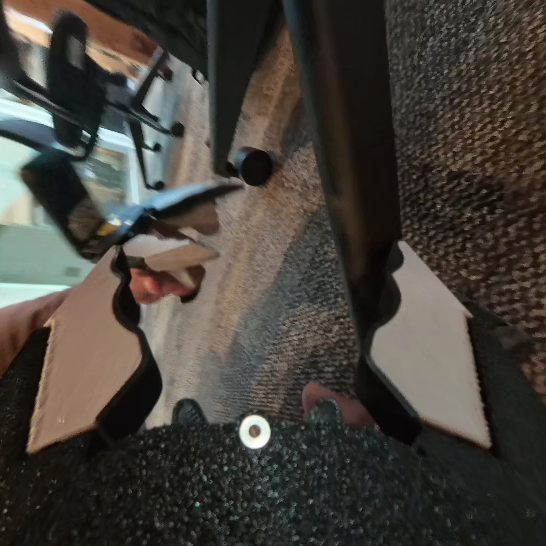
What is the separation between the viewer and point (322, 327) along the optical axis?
13.09 inches

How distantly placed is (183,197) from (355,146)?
0.621 ft

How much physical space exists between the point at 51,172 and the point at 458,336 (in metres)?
0.298

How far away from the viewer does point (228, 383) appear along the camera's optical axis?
1.806 ft

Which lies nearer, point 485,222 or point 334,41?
point 334,41

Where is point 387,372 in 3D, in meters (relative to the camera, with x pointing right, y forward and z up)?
(0.029, 0.070, -0.025)

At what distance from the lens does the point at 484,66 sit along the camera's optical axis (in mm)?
205

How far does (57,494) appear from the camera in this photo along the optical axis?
0.144ft

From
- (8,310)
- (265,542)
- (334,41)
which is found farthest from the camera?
(8,310)

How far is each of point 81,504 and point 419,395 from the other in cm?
6.9

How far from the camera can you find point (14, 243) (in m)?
1.997

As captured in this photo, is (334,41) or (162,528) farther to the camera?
(334,41)

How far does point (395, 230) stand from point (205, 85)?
965 millimetres

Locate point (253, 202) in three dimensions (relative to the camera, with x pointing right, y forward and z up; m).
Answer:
(-0.038, 0.505, 0.137)

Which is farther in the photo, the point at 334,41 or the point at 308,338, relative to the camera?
the point at 308,338

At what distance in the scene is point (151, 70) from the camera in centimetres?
109.4

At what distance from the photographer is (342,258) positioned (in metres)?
0.150

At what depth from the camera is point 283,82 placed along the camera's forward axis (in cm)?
44.2

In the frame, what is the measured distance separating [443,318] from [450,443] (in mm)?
40

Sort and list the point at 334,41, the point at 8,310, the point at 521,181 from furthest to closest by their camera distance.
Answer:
the point at 8,310
the point at 521,181
the point at 334,41

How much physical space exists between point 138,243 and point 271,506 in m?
0.233

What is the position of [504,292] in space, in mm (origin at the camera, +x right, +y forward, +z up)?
(156, 191, -12)

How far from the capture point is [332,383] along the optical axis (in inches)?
12.29
